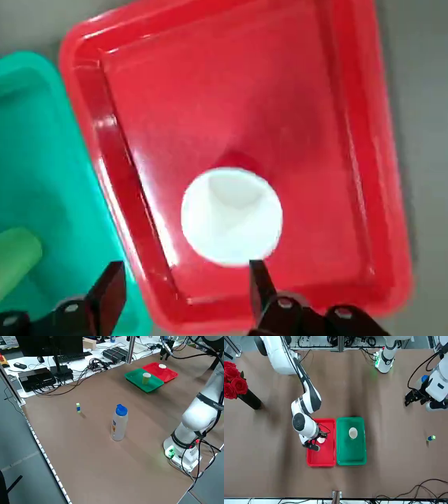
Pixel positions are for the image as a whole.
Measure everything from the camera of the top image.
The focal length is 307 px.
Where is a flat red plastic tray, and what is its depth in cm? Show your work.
Position in the image: (230, 74)
Endpoints: (95, 172), (391, 130)
Size in pixels = sqrt((391 - 95)^2 + (172 - 130)^2) = 299 px
True size: about 26.9 cm
Distance from the camera = focal length * true size / size in pixels = 307 * 26.9 / 299 = 27.6 cm
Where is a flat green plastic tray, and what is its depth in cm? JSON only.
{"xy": [1, 169], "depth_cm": 35.7}
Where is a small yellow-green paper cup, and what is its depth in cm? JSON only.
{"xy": [11, 264], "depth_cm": 31.9}
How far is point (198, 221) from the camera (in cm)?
23.7
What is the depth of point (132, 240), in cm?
31.8
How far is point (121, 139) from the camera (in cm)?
32.0
